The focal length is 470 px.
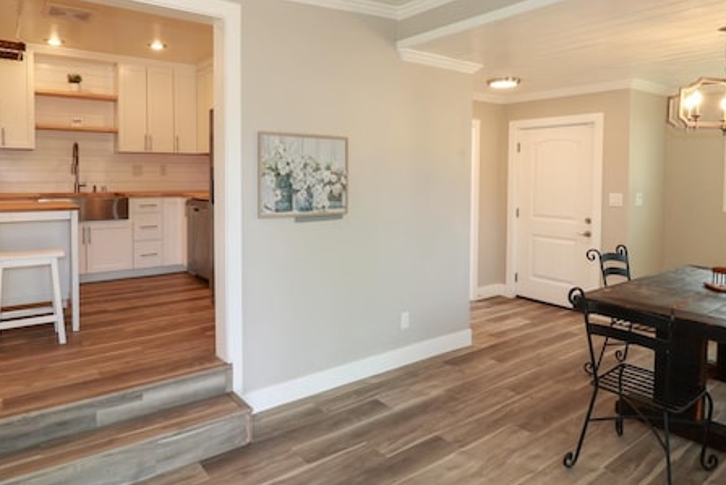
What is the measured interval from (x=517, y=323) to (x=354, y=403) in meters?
2.55

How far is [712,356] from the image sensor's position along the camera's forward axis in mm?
4599

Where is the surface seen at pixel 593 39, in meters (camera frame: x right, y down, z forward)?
(1.63, -1.45, 3.38)

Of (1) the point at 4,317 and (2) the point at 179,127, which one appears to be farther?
(2) the point at 179,127

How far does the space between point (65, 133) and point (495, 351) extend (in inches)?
210

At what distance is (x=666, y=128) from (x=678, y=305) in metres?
3.60

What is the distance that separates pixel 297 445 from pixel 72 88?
192 inches

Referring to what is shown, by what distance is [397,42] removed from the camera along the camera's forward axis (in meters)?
3.52

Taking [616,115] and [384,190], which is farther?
[616,115]

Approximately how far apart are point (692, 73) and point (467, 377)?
12.5 feet

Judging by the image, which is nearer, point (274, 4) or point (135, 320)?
point (274, 4)

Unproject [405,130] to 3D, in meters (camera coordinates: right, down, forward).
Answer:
(0.33, -0.90, 3.72)

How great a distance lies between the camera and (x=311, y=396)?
3385mm

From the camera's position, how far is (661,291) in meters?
3.29

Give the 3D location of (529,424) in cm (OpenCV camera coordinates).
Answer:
(103, 113, 318)

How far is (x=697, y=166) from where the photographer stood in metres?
5.48

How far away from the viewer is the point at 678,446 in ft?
9.97

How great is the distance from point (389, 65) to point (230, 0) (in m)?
1.30

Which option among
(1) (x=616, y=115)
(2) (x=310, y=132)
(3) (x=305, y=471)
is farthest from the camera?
(1) (x=616, y=115)

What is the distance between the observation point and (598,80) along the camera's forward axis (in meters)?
5.03

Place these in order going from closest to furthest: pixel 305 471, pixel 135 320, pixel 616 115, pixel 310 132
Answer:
1. pixel 305 471
2. pixel 310 132
3. pixel 135 320
4. pixel 616 115

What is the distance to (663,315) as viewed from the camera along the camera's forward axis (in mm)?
2743

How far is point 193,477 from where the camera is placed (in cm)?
251
